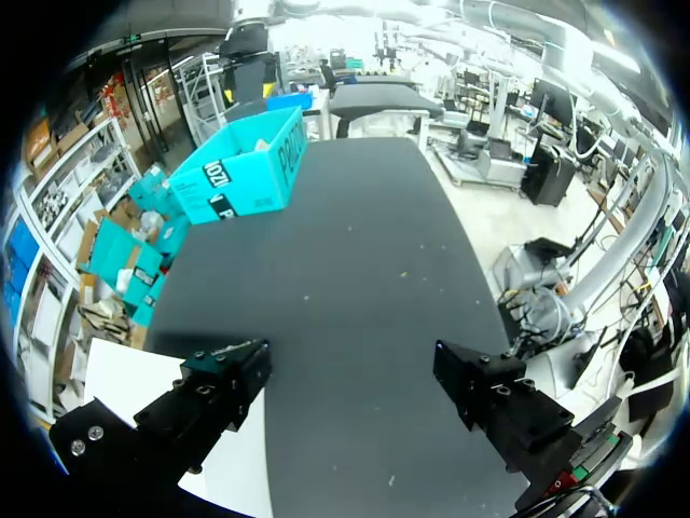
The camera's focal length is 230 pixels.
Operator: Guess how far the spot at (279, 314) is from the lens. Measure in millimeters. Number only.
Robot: 347
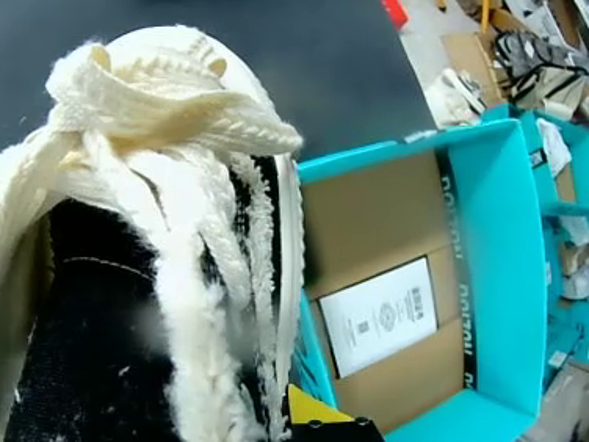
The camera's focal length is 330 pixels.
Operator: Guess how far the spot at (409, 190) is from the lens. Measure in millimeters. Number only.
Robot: 421
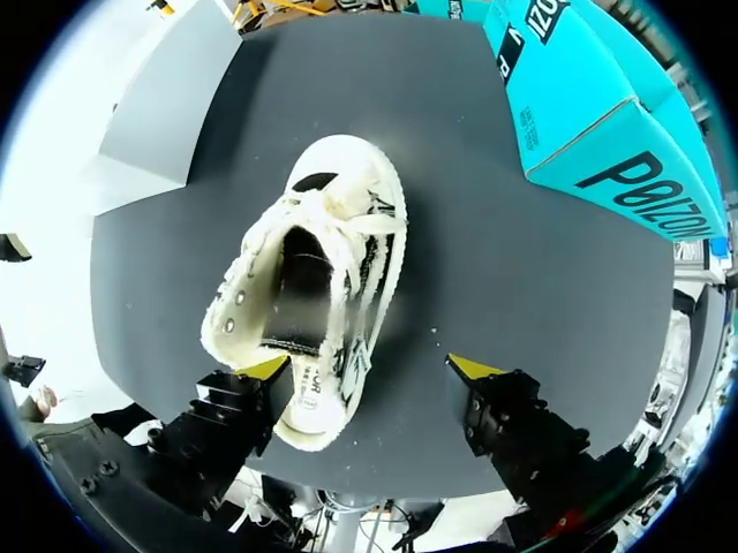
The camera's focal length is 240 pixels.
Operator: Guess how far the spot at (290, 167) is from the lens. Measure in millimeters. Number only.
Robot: 211
